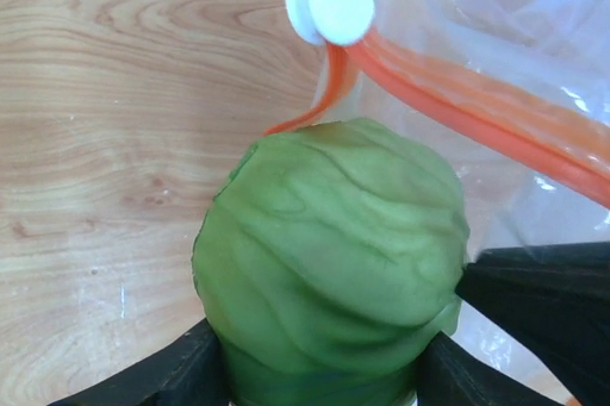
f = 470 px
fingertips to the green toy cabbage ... 5.1 cm
